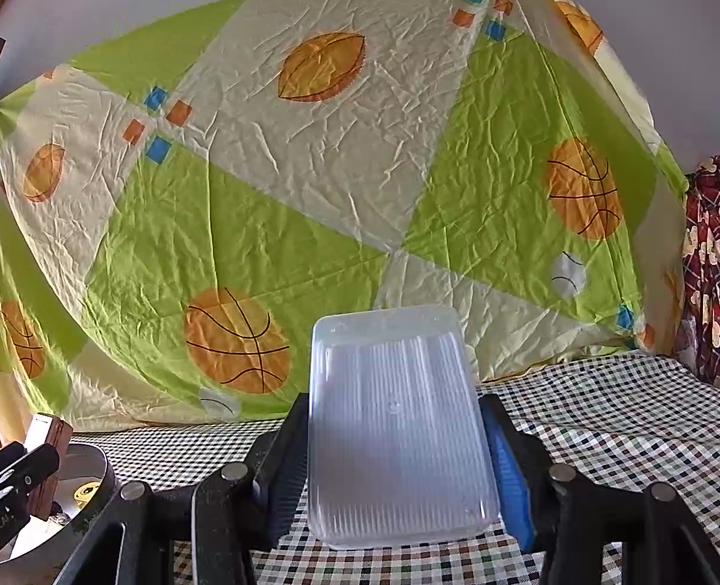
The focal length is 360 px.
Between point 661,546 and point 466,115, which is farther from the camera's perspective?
point 466,115

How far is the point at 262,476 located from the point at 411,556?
0.197 metres

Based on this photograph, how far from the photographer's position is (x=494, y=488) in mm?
83

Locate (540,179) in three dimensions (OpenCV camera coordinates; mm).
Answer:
(259, -168, 460)

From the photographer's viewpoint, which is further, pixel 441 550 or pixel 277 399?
pixel 277 399

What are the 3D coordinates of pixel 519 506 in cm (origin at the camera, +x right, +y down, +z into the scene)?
(3.5, 4.8, 6.5)

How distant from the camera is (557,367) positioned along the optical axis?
44.8 centimetres

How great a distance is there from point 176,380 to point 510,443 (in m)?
0.544

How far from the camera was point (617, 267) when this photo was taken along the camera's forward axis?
17.49 inches

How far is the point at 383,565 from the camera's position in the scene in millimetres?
196

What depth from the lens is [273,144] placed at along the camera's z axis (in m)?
0.466

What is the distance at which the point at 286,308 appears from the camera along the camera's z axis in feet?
1.571

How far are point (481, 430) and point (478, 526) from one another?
0.029 m

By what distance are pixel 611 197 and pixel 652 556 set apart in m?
0.560

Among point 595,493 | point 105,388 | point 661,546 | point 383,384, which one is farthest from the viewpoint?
point 105,388

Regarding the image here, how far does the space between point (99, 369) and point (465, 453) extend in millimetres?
656

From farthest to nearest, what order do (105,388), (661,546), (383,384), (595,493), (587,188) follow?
1. (105,388)
2. (587,188)
3. (383,384)
4. (595,493)
5. (661,546)

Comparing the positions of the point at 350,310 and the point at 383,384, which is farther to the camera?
the point at 350,310

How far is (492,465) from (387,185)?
0.425m

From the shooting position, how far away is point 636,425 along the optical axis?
0.868 ft

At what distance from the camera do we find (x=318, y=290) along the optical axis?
1.565 feet

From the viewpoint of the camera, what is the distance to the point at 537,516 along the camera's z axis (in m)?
0.058

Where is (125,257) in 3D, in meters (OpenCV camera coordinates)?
(-0.365, -0.056, 0.471)
